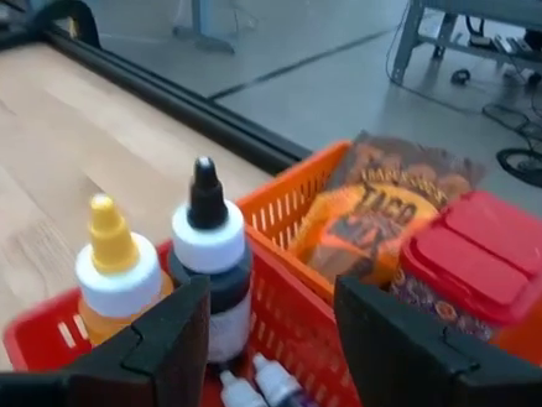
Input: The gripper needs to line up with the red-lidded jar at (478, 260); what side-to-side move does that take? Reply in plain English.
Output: To be in line with the red-lidded jar at (478, 260), the fingertips should slide 8 cm to the right.
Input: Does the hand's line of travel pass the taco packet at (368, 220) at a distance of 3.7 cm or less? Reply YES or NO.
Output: NO
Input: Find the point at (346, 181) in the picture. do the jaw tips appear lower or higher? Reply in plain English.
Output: The jaw tips are lower in the picture.
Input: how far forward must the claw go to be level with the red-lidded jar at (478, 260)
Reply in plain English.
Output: Along where the gripper points, the separation between its tips and the red-lidded jar at (478, 260) is 4 cm.
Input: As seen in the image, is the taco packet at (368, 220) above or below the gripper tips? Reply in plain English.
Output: The taco packet at (368, 220) appears above the gripper tips in the image.
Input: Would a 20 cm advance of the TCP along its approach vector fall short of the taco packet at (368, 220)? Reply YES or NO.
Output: NO
